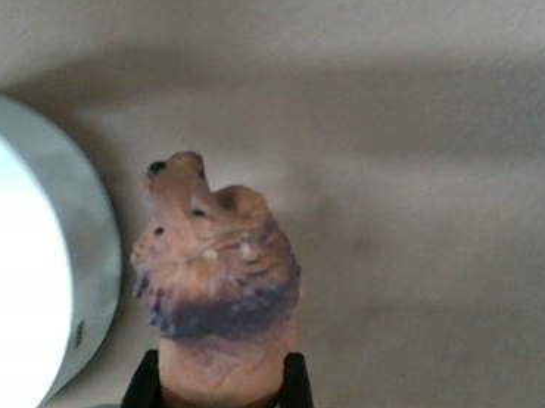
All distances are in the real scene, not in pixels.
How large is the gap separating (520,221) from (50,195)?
5.56 inches

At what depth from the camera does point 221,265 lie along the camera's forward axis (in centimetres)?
10.1

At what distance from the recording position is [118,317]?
0.658 feet

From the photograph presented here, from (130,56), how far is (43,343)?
0.094 m

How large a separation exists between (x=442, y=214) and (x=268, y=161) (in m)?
0.057

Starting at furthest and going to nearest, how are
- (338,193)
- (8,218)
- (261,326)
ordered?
(338,193)
(8,218)
(261,326)

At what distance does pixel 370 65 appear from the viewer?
177 millimetres

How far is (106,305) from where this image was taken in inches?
7.47

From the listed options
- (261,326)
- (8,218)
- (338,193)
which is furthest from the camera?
(338,193)

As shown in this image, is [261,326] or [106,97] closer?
[261,326]

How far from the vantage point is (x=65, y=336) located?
16.6cm

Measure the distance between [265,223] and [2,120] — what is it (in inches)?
4.07

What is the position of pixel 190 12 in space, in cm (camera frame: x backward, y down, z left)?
(-18.1, -6.2, 2.6)

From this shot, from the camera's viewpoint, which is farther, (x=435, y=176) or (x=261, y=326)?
(x=435, y=176)

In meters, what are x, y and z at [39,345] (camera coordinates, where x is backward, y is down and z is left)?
(-0.168, 0.042, 0.069)

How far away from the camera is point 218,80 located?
18.3 cm

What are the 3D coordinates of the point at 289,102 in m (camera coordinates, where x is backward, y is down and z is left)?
(-0.182, -0.032, -0.005)

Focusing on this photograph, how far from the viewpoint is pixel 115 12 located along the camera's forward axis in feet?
0.605

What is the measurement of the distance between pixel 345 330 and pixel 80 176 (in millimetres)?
100

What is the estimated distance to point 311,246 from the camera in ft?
0.615

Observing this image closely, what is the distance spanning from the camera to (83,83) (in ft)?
0.620

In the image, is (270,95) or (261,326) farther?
(270,95)
